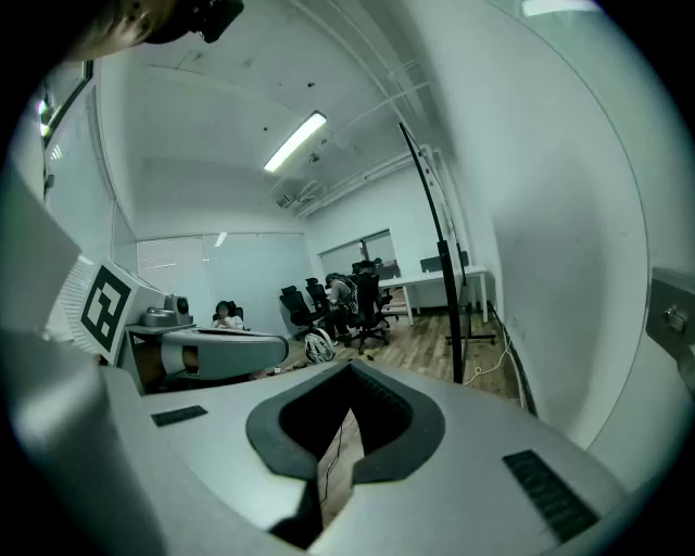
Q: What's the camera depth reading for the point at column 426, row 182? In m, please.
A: 0.58
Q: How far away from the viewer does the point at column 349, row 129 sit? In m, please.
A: 2.40
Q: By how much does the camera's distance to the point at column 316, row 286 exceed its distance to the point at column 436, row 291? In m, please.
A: 0.84
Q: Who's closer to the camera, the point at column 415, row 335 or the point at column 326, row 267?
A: point at column 415, row 335
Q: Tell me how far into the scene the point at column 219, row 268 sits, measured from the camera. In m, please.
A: 2.58
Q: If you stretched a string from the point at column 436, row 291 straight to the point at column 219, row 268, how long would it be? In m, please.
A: 4.03
